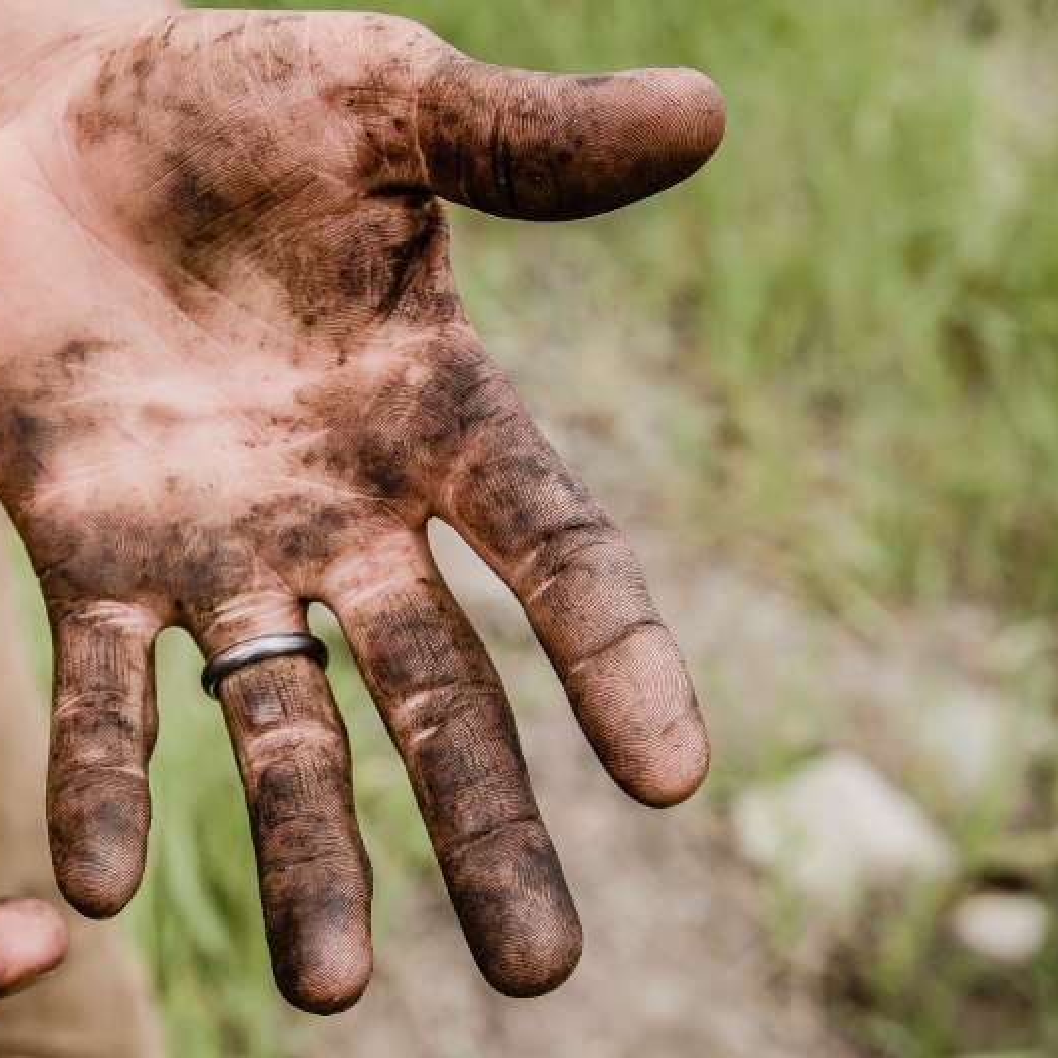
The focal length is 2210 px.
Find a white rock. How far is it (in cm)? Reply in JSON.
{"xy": [840, 834], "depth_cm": 107.0}
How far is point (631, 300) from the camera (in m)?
1.406
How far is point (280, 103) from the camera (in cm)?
62.9
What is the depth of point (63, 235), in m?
0.666
